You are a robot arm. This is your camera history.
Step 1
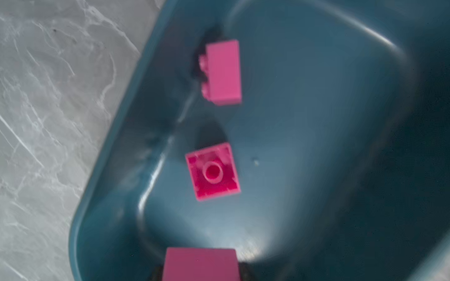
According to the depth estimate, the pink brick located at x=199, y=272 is 7.6 cm from the camera.
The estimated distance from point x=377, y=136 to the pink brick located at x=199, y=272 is 14.6 cm.
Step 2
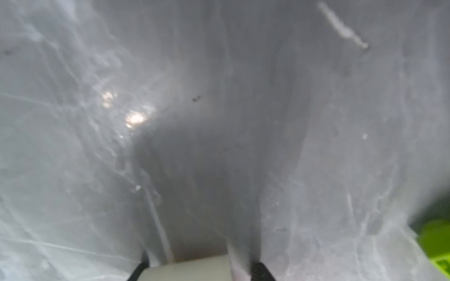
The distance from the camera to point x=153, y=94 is 6.1 cm.
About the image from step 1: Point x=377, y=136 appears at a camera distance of 15.5 cm.
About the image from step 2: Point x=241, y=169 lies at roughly 7.4 cm from the camera.
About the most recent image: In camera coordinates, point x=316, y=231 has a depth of 8.8 cm.
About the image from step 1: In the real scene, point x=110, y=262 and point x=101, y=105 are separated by 11.8 cm, point to point.
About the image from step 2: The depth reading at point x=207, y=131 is 6.7 cm.
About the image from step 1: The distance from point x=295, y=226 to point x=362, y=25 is 13.7 cm.
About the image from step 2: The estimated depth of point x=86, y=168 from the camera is 6.7 cm.
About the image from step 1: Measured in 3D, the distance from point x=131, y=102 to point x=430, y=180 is 16.0 cm.
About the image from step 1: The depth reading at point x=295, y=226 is 16.4 cm.
